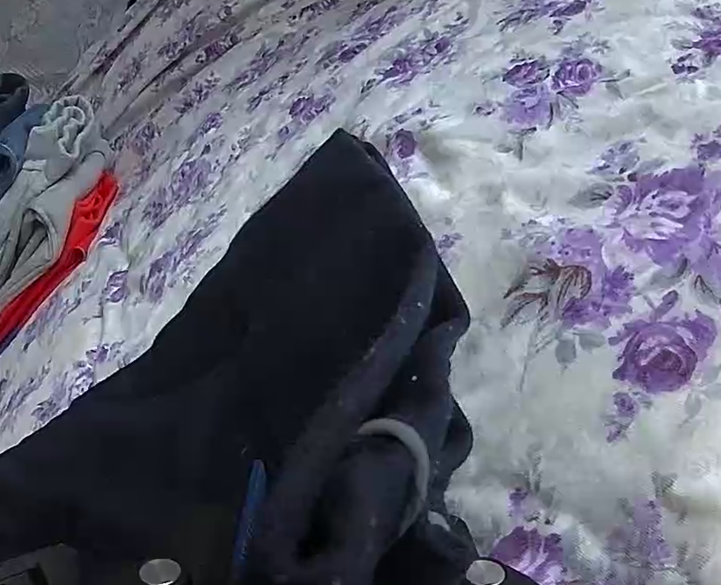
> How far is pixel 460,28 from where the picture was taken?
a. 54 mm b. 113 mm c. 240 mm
c
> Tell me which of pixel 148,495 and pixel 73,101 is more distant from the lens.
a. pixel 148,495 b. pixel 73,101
b
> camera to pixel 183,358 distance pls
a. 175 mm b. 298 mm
a
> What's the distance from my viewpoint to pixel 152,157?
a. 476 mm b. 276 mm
a
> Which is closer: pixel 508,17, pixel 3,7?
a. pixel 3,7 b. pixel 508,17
b
